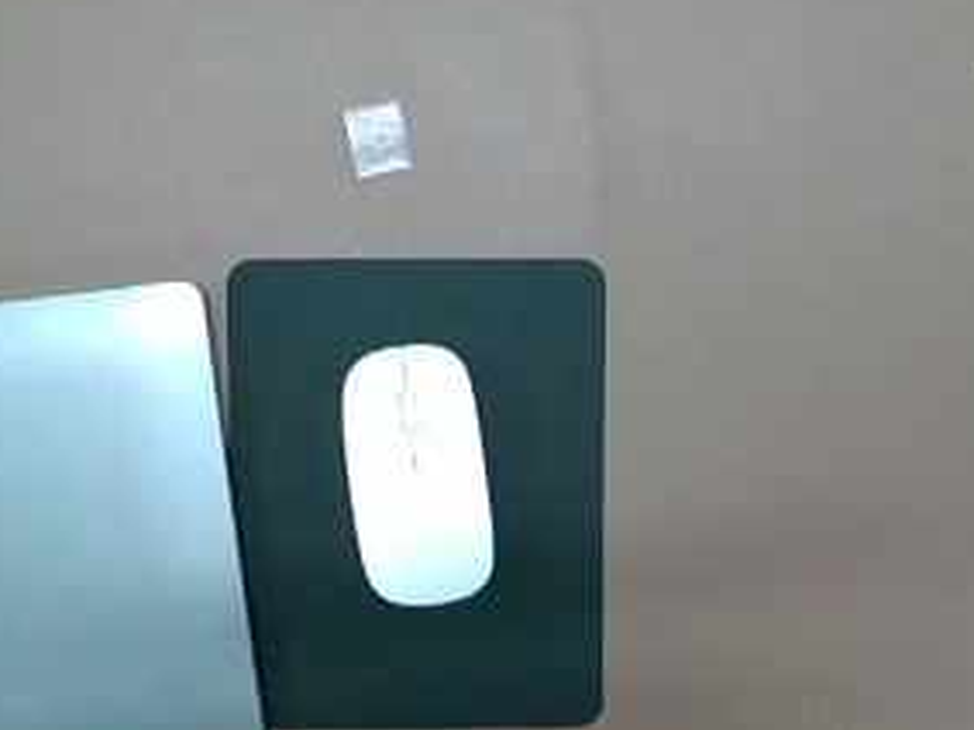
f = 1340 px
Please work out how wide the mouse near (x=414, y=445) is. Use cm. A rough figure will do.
About 6 cm

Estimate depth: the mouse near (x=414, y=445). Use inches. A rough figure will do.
About 22 in

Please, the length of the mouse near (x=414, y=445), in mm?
About 111 mm

